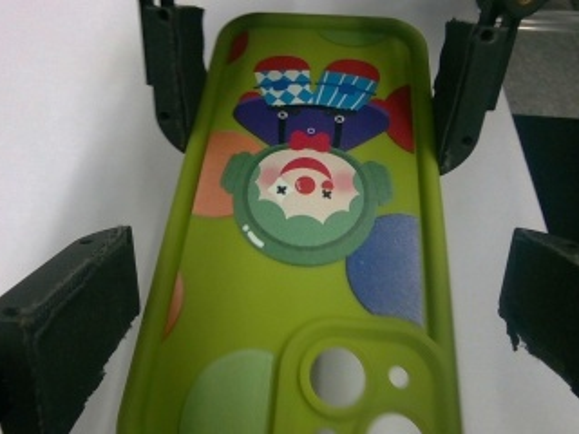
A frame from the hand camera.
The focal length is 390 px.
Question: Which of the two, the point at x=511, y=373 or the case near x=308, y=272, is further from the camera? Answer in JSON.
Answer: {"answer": "point at x=511, y=373"}

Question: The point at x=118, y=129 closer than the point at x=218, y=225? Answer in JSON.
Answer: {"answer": false}

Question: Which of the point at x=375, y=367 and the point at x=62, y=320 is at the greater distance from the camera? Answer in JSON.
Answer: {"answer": "point at x=375, y=367"}

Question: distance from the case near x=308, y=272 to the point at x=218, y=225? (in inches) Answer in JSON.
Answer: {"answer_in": 1.1}

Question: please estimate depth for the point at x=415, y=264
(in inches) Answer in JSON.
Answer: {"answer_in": 3.9}

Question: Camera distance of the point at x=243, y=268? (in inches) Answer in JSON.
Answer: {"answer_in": 3.8}

